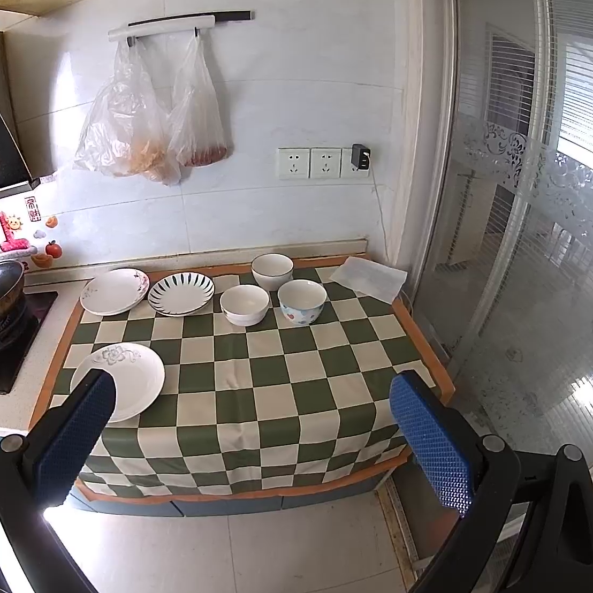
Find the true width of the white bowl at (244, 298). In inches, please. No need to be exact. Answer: 5 in
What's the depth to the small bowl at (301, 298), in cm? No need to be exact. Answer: 82 cm
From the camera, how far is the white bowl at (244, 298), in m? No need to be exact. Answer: 0.83 m
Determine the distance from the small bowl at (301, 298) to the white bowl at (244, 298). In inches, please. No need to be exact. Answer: 6 in
